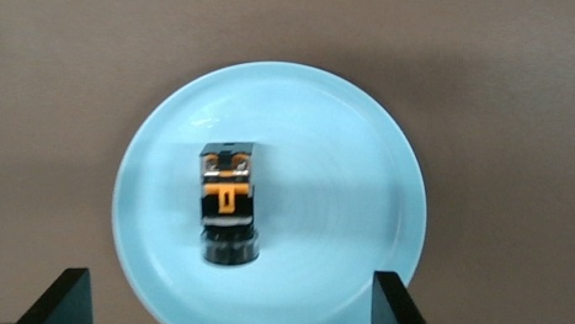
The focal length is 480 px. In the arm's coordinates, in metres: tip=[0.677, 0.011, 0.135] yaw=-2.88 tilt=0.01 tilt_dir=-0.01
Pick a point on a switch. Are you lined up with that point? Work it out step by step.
Switch: at (229, 203)
Going straight down, the gripper lands at: (244, 213)
Gap right in the picture ≈ -0.008 m
Gap up in the picture ≈ 0.006 m
Picture right, in the arm's axes = (cos(yaw), sin(yaw)) = (cos(-2.88), sin(-2.88)) = (-0.966, -0.259)
Picture up, in the arm's axes = (-sin(yaw), cos(yaw)) = (0.259, -0.966)
Move = gap right · picture right + gap up · picture up = -0.008 · (-0.966, -0.259) + 0.006 · (0.259, -0.966) = (0.009, -0.004) m
New position = tip + move = (0.677, 0.011) + (0.009, -0.004) = (0.686, 0.007) m
Distance to move = √(0.009² + (-0.004)²) = 0.010 m
Lined up (within 0.02 m)? 0.010 < 0.02, so yes
